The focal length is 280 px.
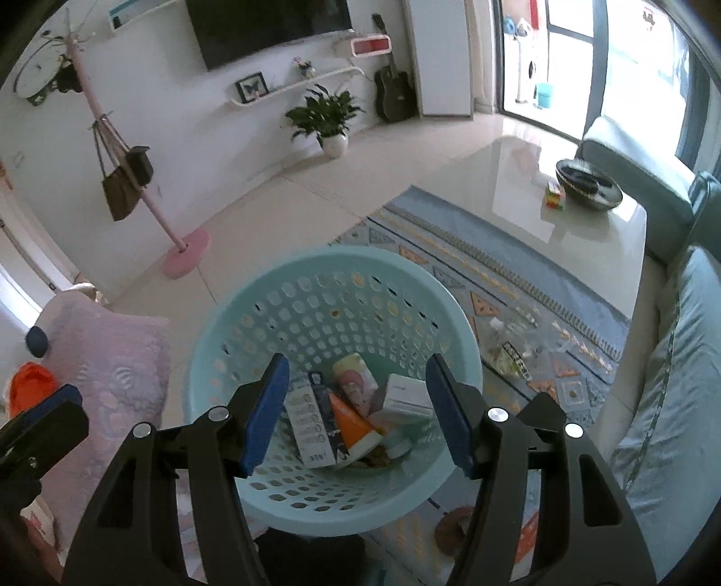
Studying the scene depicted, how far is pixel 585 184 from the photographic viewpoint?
1.883 ft

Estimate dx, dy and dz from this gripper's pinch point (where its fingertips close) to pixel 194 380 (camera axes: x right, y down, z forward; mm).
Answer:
(-158, 47, 92)

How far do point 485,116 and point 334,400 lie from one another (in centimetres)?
268.8

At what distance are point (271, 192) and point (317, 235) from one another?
60.9 centimetres

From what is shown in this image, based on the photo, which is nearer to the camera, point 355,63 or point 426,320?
point 426,320

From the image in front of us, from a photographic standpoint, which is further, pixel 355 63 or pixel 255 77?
pixel 355 63

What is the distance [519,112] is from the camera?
1.983 meters

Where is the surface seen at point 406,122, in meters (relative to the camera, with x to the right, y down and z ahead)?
(0.390, -1.419, 1.977)

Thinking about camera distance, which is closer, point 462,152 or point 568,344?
point 568,344

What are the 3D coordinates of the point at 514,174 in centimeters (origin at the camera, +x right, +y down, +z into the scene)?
(49.7, -38.0, 73.0)

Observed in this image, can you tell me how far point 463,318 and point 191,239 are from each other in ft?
5.610

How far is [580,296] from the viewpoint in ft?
1.479

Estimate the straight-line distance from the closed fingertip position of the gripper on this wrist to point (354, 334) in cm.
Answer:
24.0

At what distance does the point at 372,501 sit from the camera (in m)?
0.170

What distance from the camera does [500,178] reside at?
28.51 inches

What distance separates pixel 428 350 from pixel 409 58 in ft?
8.259

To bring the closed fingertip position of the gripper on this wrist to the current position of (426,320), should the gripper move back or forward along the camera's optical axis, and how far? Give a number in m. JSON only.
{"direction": "forward", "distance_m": 0.123}

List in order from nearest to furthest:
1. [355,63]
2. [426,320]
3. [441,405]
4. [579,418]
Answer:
[441,405] < [426,320] < [579,418] < [355,63]

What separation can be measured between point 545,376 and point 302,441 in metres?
0.401

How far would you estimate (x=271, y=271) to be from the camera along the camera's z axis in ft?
0.913

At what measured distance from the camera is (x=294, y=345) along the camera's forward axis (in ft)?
1.165

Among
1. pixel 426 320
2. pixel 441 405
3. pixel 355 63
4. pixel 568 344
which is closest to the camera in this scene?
pixel 441 405

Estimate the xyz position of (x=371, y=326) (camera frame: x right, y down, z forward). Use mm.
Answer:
(15, 41, 342)

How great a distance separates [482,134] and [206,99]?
76.54 inches

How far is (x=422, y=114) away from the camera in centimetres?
198.0

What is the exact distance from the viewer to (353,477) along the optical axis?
0.323 meters

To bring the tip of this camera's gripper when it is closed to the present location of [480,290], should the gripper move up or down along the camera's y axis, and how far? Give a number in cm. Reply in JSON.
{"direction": "up", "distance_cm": 4.1}
